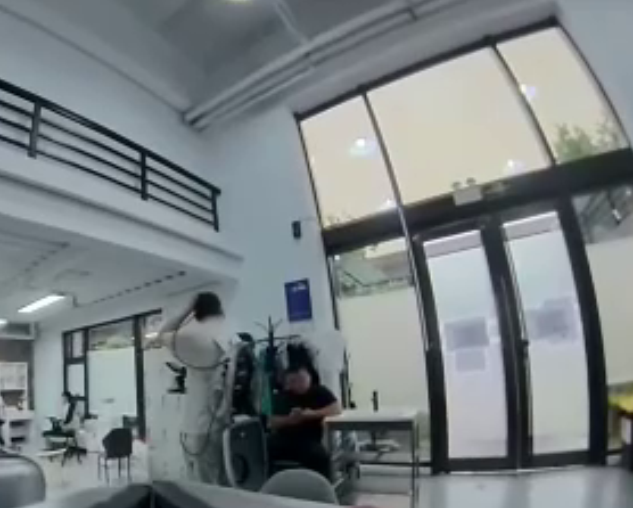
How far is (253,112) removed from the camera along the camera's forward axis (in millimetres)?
4569

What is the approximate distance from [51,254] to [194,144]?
240.0 cm

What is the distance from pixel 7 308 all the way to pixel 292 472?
461.1cm

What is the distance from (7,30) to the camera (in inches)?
84.74

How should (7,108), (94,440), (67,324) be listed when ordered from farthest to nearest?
(67,324)
(94,440)
(7,108)

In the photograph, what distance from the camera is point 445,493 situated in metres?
2.72

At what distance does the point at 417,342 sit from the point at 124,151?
3.50 metres

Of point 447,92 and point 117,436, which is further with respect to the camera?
point 447,92

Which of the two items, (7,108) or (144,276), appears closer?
(7,108)

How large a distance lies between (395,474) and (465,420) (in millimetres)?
858

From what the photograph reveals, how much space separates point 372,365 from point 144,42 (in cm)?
461.5

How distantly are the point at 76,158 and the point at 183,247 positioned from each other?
1349mm

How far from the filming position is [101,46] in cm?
307.9

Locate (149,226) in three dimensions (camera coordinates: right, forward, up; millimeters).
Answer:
(-1464, 2876, 286)

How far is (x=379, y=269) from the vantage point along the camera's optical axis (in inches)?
154.94

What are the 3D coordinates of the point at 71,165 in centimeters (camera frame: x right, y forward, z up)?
(-195.6, 238.7, 84.6)

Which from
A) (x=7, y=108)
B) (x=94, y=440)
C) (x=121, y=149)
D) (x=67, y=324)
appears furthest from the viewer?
(x=67, y=324)

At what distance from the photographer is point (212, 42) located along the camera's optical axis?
4.30 metres

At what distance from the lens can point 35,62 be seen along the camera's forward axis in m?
2.35

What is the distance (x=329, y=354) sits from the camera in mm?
3398

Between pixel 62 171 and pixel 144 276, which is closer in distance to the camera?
pixel 62 171

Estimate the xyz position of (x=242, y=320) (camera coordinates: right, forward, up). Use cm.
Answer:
(-81.4, 389.5, -75.3)

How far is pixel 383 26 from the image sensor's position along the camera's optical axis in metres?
3.89
